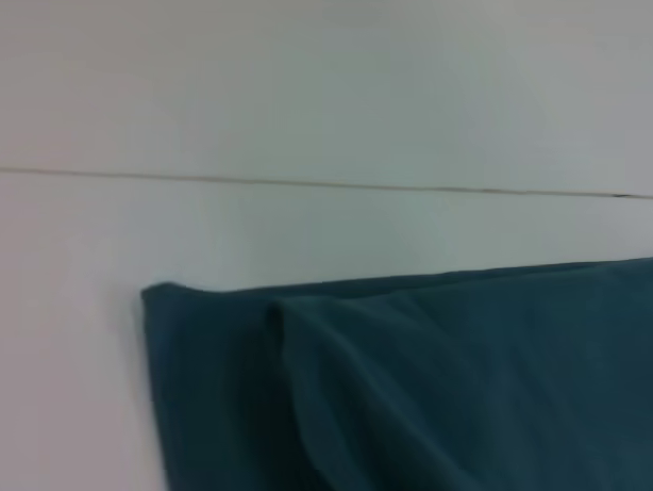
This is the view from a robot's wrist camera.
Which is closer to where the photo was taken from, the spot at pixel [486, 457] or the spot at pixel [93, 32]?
The spot at pixel [486, 457] is closest.
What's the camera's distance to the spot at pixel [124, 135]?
Approximately 31.0 cm.
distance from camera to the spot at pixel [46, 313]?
I'd say 23.9 cm.
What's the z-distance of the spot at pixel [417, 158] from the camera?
Depth: 38.7 cm.
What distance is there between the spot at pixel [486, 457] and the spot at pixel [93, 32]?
28.9 cm or so.
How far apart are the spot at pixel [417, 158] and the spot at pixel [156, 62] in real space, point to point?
Best guess: 15.7 cm.
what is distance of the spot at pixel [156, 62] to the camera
35.4 cm.
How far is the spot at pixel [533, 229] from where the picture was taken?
Estimated at 38.4 cm.
